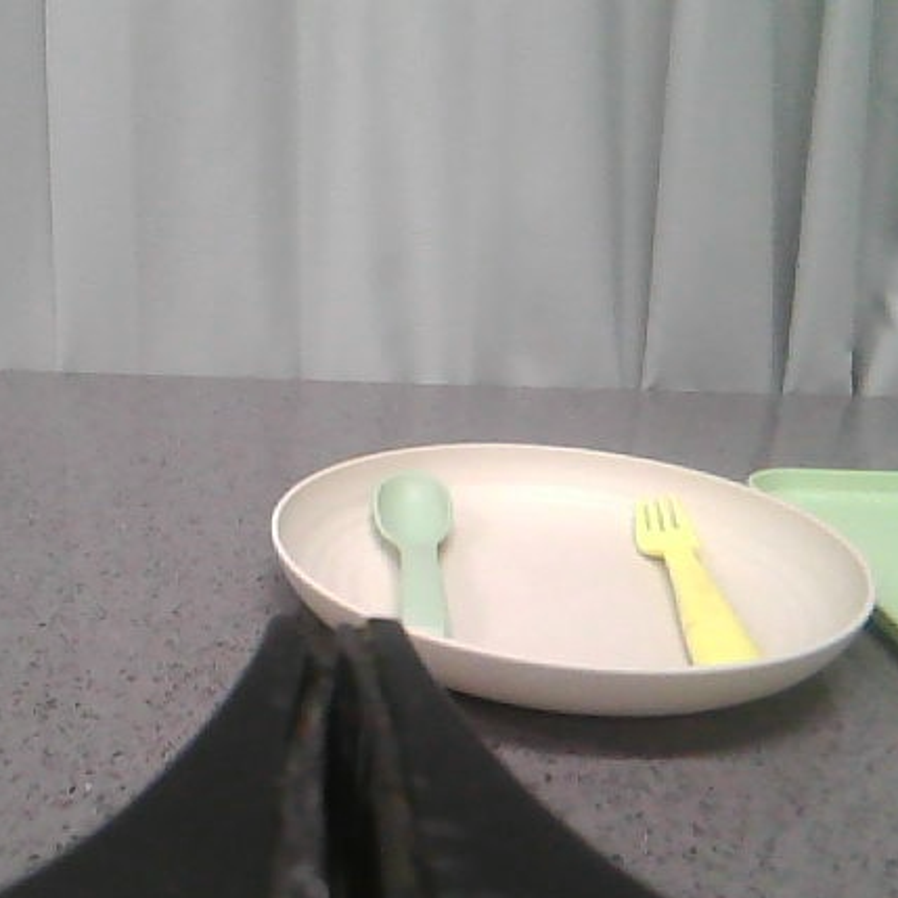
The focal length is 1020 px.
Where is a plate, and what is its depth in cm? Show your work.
Position in the image: (564, 626)
Endpoints: (277, 552), (871, 608)
Size in pixels = sqrt((871 - 277)^2 + (608 - 552)^2) = 597 px
Real size: about 20.7 cm
Distance from the camera = focal length * real size / size in pixels = 1020 * 20.7 / 597 = 35.4 cm
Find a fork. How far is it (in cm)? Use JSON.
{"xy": [716, 637], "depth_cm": 35.3}
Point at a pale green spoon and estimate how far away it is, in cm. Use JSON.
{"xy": [415, 518], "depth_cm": 45.0}
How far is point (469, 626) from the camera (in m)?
0.383
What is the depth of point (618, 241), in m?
0.750
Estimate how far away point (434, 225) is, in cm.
74.8
